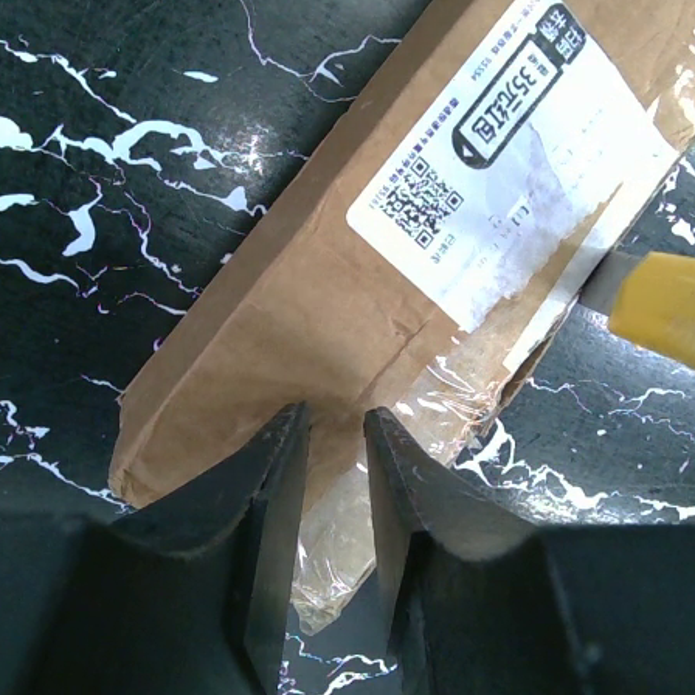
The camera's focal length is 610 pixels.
the white label @ 539,129 ahead of fingertips along the gripper's axis: 2.2 inches
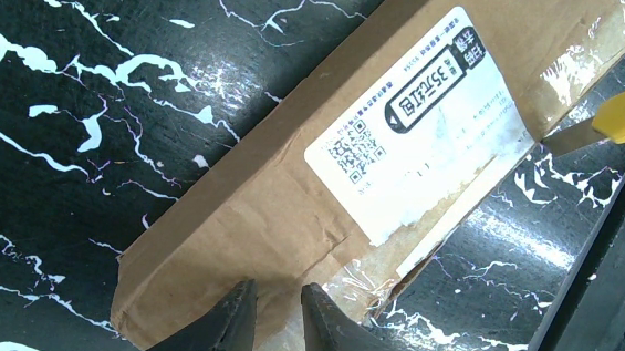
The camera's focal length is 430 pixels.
the blade ahead of fingertips along the gripper's axis: 1.9 inches
